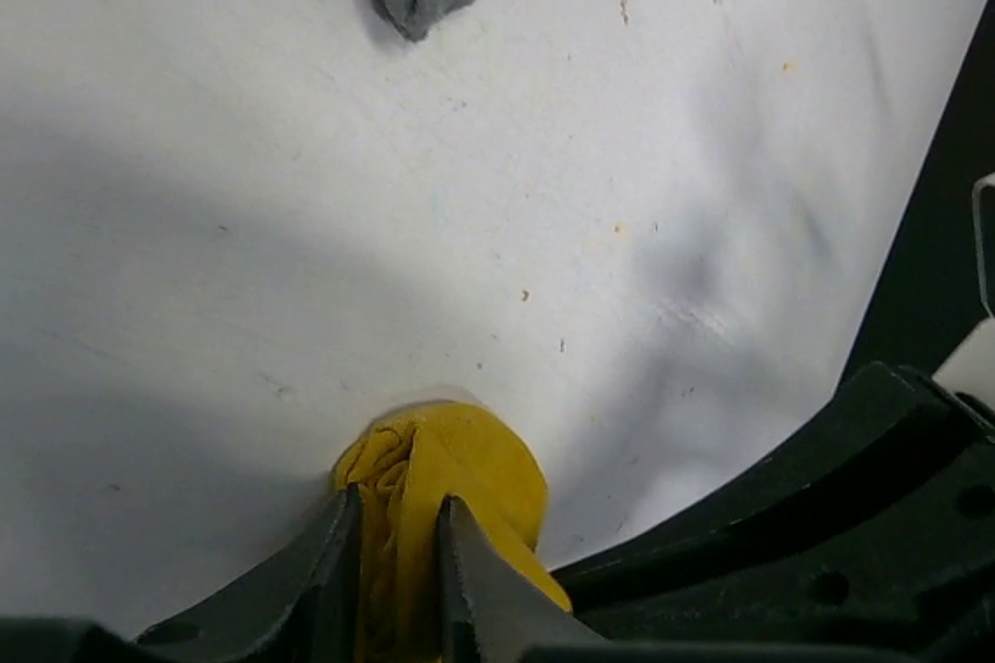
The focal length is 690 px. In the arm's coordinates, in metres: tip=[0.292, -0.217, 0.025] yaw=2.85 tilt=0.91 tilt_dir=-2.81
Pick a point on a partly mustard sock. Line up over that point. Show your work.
Partly mustard sock: pixel (422, 456)
Going straight down, the gripper lands at: (402, 508)
Offset right in the picture: about 0.008 m
Offset up in the picture: about 0.010 m
Picture right, in the arm's axes = (cos(yaw), sin(yaw)) = (cos(2.85), sin(2.85)) = (-0.958, 0.287)
Picture up, in the arm's axes = (-sin(yaw), cos(yaw)) = (-0.287, -0.958)
Move = offset right * picture right + offset up * picture up = 0.008 * (-0.958, 0.287) + 0.010 * (-0.287, -0.958) = (-0.011, -0.007) m
Target = tip + move = (0.292, -0.217) + (-0.011, -0.007) = (0.281, -0.224) m
Length of the move = sqrt((-0.011)^2 + (-0.007)^2) = 0.013 m
Lined up already (within 0.02 m)? 0.013 < 0.02, so yes
